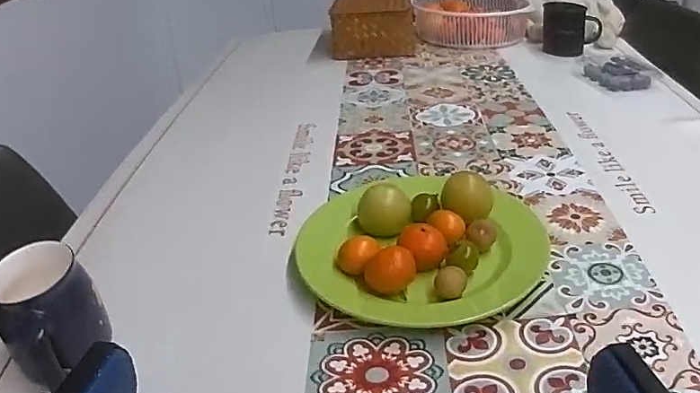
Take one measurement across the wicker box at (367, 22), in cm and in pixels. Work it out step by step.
Real span: about 15.3 cm
Edges: (331, 25), (412, 20)
Span in pixels = sqrt((412 - 331)^2 + (25 - 20)^2) = 81 px
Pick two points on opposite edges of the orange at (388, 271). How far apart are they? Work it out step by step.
Real span: about 4.2 cm
Edges: (371, 289), (409, 251)
Span in pixels = sqrt((409 - 371)^2 + (289 - 251)^2) = 54 px
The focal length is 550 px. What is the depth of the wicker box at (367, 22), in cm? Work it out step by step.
Distance from the camera = focal length * real span / span in pixels = 550 * 15.3 / 81 = 103.9 cm
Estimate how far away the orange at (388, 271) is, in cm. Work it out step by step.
Distance from the camera = focal length * real span / span in pixels = 550 * 4.2 / 54 = 42.8 cm
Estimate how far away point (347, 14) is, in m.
0.99
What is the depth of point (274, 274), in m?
0.48
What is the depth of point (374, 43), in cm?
101.9
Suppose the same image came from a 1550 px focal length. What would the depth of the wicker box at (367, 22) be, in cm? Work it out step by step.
Distance from the camera = focal length * real span / span in pixels = 1550 * 15.3 / 81 = 292.8 cm
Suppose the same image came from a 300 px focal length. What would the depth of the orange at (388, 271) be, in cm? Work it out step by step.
Distance from the camera = focal length * real span / span in pixels = 300 * 4.2 / 54 = 23.3 cm
